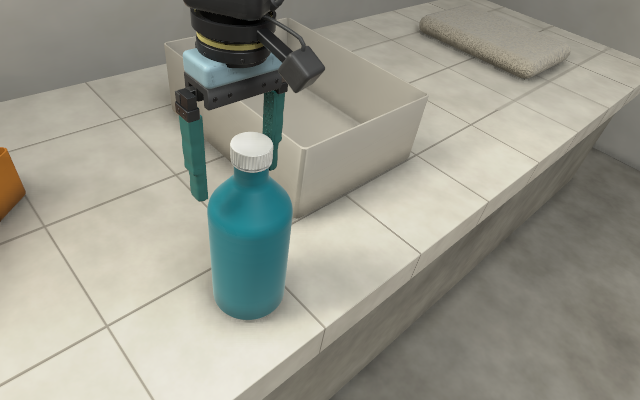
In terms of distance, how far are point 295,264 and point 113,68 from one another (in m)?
0.92

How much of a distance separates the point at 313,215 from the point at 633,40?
1.80 m

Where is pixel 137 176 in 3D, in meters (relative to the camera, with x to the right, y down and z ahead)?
(-0.326, -0.042, 0.775)

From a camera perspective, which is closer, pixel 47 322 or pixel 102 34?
pixel 47 322

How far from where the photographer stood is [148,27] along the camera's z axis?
124.0 centimetres

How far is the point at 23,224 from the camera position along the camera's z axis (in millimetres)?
665

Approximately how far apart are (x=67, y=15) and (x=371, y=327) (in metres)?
1.05

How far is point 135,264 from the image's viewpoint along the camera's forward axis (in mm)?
635

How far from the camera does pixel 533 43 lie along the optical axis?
1.35 meters

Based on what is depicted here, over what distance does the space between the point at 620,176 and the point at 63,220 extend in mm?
2130

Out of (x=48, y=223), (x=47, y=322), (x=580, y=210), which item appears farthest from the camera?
(x=580, y=210)

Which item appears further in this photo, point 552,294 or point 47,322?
point 552,294

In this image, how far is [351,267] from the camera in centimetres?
68.0

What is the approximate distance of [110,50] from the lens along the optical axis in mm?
1203

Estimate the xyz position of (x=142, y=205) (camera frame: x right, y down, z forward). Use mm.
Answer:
(-296, 9, 724)

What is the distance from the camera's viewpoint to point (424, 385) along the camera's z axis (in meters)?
1.10

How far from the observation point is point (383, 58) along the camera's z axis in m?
1.28

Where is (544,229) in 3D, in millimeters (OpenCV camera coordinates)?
(824, 108, 1594)

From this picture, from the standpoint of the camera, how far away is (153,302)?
59.3 cm

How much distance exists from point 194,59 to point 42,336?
16.35 inches

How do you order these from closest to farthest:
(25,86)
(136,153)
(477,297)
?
(136,153) → (25,86) → (477,297)

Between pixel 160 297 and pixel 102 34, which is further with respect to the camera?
pixel 102 34

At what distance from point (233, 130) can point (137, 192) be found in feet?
0.64
